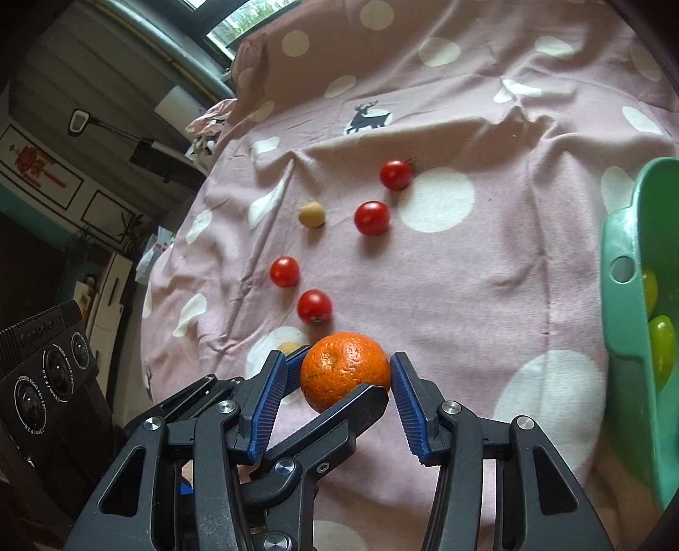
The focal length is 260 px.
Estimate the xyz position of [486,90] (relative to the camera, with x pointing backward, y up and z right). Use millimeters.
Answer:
(-208, 242, 178)

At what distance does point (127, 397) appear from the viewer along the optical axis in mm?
1260

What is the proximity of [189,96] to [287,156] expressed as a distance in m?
1.001

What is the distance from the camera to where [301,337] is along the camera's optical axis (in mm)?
213

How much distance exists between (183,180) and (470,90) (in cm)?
137.1

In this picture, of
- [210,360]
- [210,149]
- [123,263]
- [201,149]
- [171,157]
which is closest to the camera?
[210,360]

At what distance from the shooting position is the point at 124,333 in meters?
1.500

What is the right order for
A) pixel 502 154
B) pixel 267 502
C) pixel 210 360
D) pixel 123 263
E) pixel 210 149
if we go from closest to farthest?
pixel 267 502, pixel 502 154, pixel 210 360, pixel 210 149, pixel 123 263

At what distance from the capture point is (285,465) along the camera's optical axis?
0.214 feet

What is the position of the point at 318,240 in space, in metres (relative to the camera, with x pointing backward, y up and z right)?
(-0.249, 0.049, -0.020)

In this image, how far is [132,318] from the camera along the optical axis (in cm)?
152.6

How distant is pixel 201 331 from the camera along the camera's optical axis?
0.767 feet

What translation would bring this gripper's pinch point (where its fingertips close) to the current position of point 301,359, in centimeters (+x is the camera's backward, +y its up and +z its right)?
(0.0, 0.2, -2.0)

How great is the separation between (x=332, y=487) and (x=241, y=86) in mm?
725

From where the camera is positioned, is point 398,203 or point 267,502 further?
point 398,203

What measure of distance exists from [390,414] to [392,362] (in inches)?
2.52

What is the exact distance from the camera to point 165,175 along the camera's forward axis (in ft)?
3.400

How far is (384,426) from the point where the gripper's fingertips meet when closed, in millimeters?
60

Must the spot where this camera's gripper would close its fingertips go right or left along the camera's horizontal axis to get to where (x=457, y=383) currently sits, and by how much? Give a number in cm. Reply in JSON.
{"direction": "right", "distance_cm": 6.9}

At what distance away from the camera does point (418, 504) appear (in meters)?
0.092

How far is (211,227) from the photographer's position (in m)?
0.360

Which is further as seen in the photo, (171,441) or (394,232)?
(394,232)

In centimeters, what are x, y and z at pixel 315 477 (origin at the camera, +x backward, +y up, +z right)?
(-6.6, -5.8, -0.7)

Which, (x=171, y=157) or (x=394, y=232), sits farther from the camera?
(x=171, y=157)

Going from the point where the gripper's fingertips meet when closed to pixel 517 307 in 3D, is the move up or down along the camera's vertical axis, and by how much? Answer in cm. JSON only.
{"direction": "up", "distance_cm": 2.7}

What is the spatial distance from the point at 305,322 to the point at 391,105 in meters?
0.300

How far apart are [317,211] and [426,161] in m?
0.114
